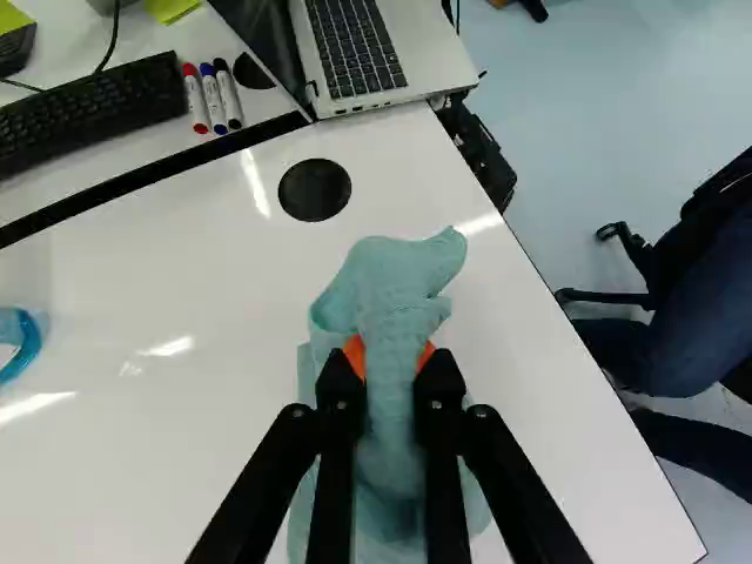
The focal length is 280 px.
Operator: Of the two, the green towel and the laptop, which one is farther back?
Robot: The laptop.
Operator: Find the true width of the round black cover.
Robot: 90 mm.
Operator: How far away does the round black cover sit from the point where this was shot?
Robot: 343 mm.
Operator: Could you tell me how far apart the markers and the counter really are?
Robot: 440 mm.
